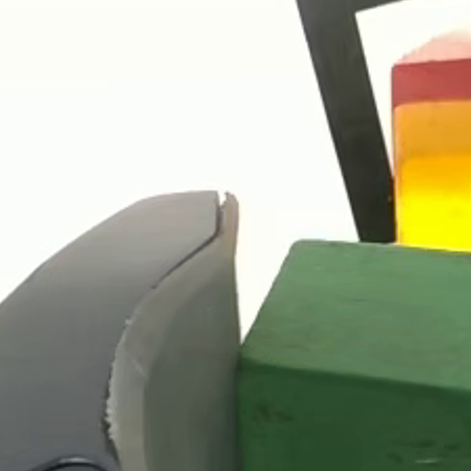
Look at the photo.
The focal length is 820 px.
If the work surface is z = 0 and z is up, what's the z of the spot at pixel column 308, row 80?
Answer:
0.0 inches
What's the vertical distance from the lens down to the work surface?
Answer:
11.0 inches
